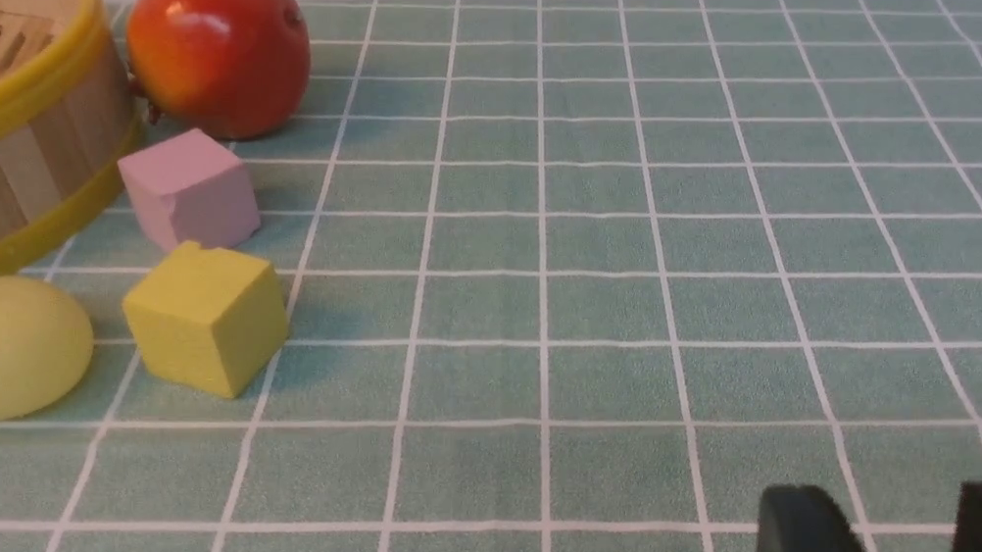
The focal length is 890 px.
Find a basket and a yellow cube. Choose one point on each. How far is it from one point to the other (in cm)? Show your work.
Basket: pixel (16, 118), depth ≈ 33.2 cm
Yellow cube: pixel (203, 309), depth ≈ 28.9 cm
Offset across the image ≈ 11.2 cm
Depth offset = 33.2 − 28.9 = 4.3 cm
Straight-line distance = √(offset across the image² + depth offset²) = √(11.2² + 4.3²) = 12.0 cm
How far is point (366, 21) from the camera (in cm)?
52.5
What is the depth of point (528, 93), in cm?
46.3
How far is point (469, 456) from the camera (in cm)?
29.0
